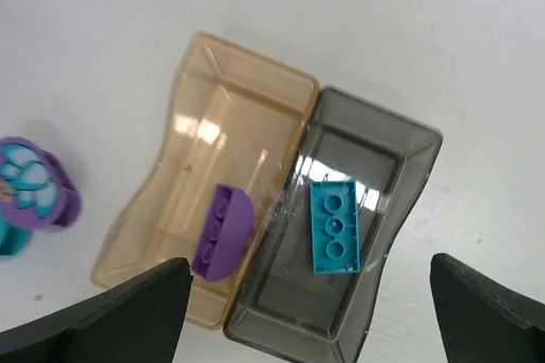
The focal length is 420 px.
Q: Suppose a toss meant for the longer teal brick at (334, 226) hit the purple brick at (222, 231) instead. Did it go wide to the left or right of the target, as seen by the camera?
(a) left
(b) right
A: a
Q: Would pushing the longer teal brick at (334, 226) to the left, as seen from the camera, move it toward the purple brick at (222, 231)?
(a) no
(b) yes
A: b
